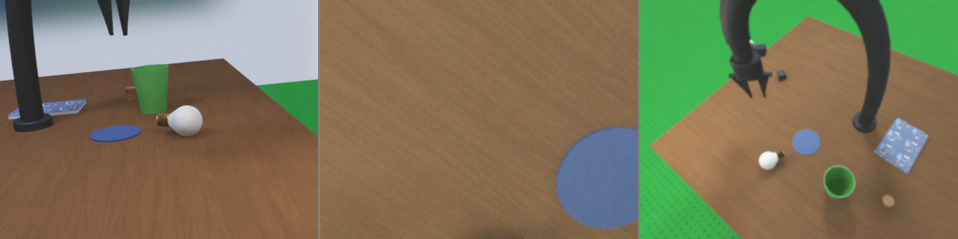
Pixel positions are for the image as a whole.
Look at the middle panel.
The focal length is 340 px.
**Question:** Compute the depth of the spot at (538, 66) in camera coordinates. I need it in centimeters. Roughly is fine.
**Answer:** 30 cm.

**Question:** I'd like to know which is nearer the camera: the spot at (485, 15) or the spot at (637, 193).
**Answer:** The spot at (485, 15).

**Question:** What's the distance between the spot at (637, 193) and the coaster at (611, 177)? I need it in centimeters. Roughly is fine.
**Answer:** 3 cm.

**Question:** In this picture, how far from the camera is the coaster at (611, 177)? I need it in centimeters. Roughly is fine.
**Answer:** 32 cm.

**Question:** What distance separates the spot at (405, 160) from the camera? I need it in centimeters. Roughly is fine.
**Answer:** 31 cm.

